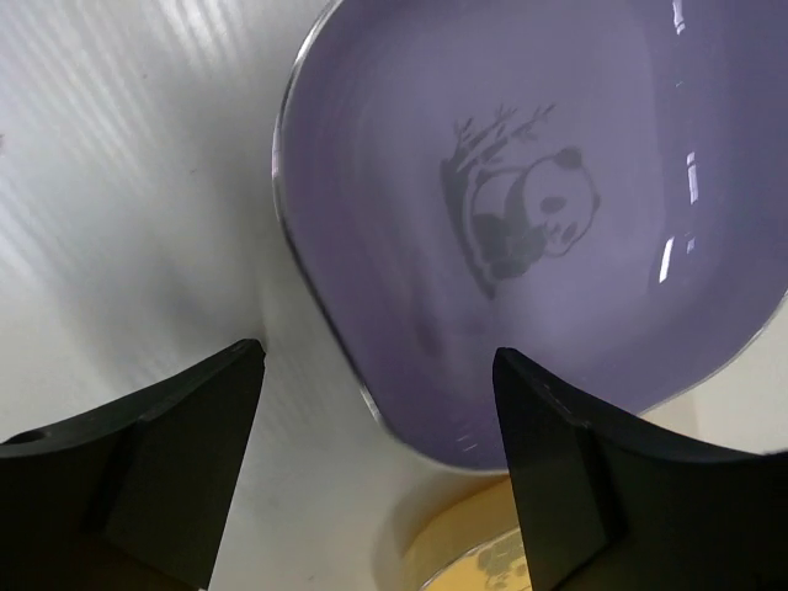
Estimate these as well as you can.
The side offset from the fingertips to the lavender panda-print plate at (548,179) works out to 2 in to the right.
Along the camera's viewing axis, the lavender panda-print plate at (548,179) is 6 in out.
